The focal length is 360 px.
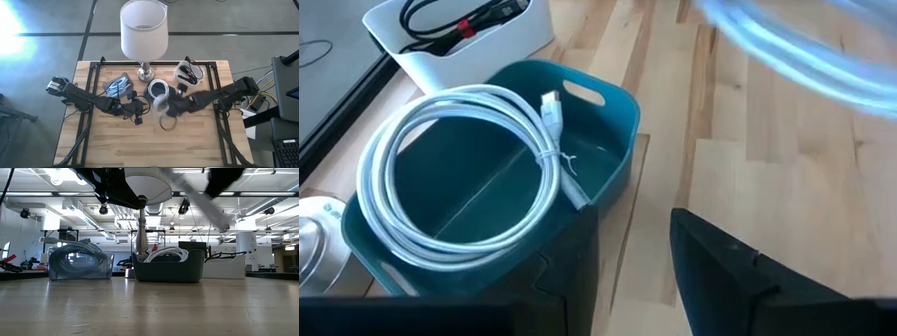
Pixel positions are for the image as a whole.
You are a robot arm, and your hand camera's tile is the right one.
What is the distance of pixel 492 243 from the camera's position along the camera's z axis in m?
0.26

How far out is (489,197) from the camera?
0.33m

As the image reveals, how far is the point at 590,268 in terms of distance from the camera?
0.09 m

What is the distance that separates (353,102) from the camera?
0.44 metres

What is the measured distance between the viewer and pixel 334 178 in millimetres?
387

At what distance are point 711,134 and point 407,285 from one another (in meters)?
0.28

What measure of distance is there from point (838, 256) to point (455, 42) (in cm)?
47.1

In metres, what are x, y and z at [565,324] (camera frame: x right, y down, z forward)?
(-0.006, 0.027, 0.062)

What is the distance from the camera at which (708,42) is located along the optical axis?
1.356 ft

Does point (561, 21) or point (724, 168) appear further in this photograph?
point (561, 21)

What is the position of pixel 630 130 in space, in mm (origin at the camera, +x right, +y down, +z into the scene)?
(26, -30, 288)

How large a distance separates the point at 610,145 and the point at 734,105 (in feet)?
0.43

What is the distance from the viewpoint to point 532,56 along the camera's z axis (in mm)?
453

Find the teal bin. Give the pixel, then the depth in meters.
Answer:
(599, 123), 0.325 meters

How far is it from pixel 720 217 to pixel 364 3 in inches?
141.88

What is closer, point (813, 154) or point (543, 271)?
point (543, 271)

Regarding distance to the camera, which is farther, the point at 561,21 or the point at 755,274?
the point at 561,21

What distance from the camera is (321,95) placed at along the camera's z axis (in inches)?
87.75
